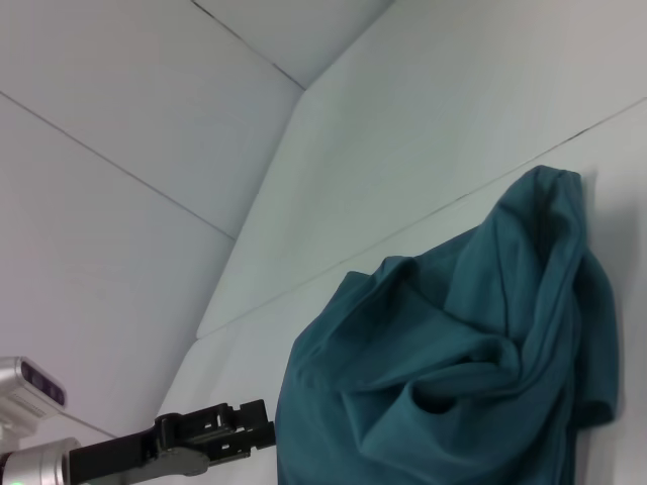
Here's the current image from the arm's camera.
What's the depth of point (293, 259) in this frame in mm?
Roughly 776 mm.
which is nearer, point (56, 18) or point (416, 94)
Point (416, 94).
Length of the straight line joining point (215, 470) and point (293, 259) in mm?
Roughly 268 mm.
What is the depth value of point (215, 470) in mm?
Roughly 625 mm.
